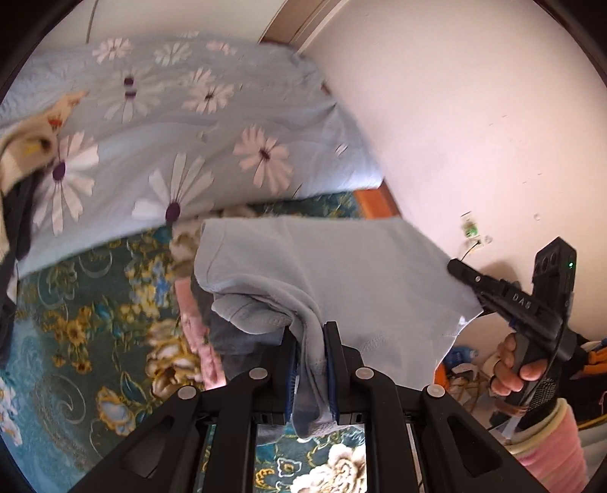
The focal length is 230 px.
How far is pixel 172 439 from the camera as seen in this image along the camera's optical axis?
0.139 ft

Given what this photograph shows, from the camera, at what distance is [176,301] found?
34.0 centimetres

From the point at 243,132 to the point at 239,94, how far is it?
0.190 meters

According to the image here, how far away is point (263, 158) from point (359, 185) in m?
0.320

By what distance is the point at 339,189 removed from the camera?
2.020 ft

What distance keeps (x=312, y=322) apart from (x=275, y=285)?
0.081 ft

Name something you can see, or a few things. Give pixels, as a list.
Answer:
- light blue knit garment [341, 265]

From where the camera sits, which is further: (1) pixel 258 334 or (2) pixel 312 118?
(2) pixel 312 118

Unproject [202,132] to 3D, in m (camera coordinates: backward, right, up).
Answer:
(-0.404, -0.215, 0.267)

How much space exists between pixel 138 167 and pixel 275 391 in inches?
17.28

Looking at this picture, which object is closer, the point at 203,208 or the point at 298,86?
the point at 203,208

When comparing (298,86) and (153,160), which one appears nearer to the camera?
(153,160)

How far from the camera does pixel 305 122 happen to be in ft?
1.957

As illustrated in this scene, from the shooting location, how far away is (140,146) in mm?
324

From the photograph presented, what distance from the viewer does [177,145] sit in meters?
0.368

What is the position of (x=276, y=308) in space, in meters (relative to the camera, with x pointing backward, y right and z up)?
(-0.112, -0.014, -0.024)

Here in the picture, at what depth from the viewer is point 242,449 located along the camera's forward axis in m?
0.043

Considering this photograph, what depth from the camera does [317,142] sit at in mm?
575
